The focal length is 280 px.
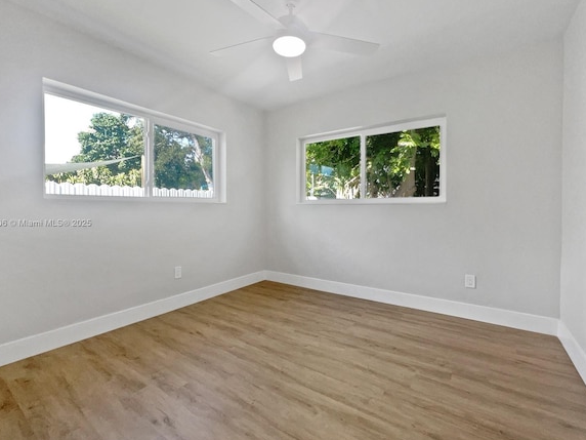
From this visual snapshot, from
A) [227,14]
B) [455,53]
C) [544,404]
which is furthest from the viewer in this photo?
[455,53]

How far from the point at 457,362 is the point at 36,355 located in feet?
9.93

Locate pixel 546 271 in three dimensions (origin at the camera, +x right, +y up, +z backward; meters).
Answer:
(2.15, -0.44, -2.44)

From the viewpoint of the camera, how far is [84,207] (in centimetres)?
231

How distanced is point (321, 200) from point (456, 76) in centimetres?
191

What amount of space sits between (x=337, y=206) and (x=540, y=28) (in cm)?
231

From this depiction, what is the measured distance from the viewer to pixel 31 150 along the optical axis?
204 cm

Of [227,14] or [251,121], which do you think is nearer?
[227,14]

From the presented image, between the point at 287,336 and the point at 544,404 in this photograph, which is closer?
the point at 544,404

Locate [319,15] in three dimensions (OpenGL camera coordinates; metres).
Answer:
(0.19, 1.48, -2.09)

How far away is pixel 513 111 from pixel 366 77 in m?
1.41

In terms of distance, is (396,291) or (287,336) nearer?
(287,336)

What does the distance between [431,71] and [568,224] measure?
183 centimetres

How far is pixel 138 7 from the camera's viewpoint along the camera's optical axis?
2.01 metres

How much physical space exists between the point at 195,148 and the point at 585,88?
3417 mm

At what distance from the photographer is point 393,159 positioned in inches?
128

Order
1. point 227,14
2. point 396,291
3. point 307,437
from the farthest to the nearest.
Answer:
point 396,291 → point 227,14 → point 307,437

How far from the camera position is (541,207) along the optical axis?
2.46 meters

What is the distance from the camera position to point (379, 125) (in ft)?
10.8

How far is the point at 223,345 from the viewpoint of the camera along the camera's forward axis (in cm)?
222

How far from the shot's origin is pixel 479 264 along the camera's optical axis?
2713 mm

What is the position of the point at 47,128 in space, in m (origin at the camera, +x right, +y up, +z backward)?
(-1.93, 0.71, -2.20)

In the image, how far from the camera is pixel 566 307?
224 centimetres
